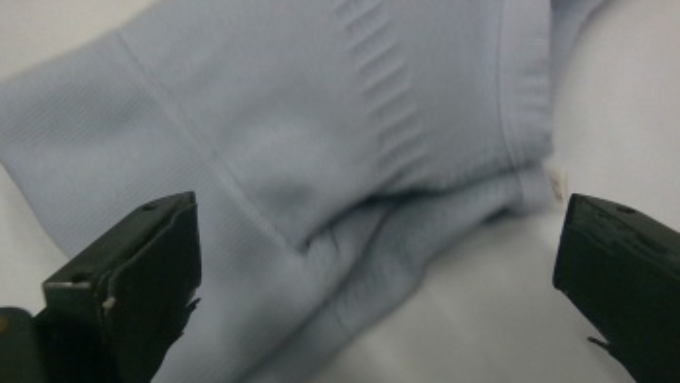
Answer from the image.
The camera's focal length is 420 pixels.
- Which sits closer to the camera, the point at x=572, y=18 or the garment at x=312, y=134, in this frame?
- The garment at x=312, y=134.
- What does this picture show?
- It shows a gripper's two dark fingers above a crumpled, light blue-grey cloth item on a pale surface.
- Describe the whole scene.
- A piece of pale blue-grey fabric with seams and a ribbed pattern lies folded and wrinkled on a whitish surface. Two dark gripper fingers come in from the left and right edges of the view. The image is somewhat blurry.
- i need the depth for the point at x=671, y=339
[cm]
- 6.4 centimeters.
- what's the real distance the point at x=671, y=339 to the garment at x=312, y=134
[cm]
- 10.4 centimeters.
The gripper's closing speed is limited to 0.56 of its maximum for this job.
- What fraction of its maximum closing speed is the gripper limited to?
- It is limited to 0.56 of its maximum closing speed.
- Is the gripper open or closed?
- The gripper is open, with its two fingers set well apart.
